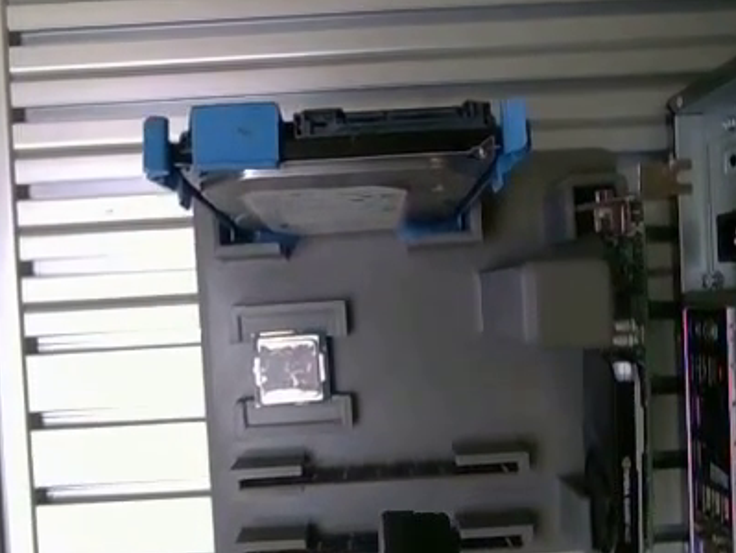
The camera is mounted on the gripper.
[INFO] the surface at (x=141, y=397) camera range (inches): 14.7
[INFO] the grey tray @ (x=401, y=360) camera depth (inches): 14.5
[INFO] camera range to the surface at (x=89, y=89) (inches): 14.9
